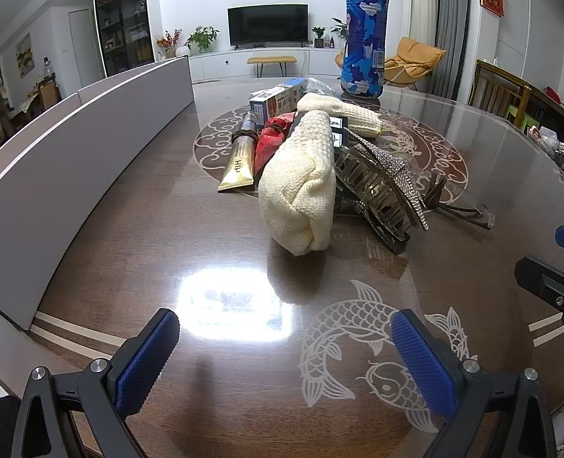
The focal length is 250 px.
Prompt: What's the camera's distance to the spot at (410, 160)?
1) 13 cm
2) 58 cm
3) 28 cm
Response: 3

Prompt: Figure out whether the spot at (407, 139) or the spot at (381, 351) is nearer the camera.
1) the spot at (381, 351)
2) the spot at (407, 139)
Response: 1

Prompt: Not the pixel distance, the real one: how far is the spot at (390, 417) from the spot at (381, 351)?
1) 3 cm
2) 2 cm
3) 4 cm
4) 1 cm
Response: 3

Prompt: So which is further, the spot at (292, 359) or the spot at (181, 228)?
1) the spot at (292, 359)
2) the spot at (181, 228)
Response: 2

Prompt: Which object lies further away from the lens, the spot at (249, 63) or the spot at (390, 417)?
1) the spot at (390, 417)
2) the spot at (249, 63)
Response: 2

